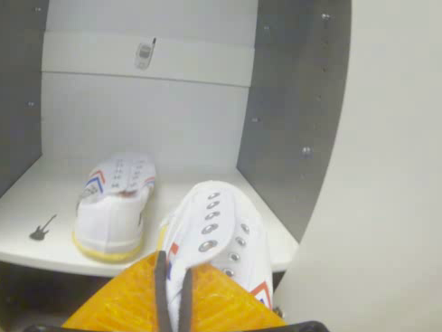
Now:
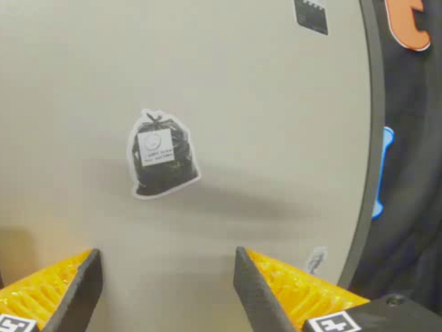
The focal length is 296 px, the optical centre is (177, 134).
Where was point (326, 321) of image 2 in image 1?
on the gripper
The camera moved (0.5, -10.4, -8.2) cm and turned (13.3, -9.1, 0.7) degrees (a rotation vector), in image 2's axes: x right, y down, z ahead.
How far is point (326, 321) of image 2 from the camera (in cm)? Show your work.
In image 1: it moves with the camera, so can't triangulate
Estimated depth ≈ 6.4 cm
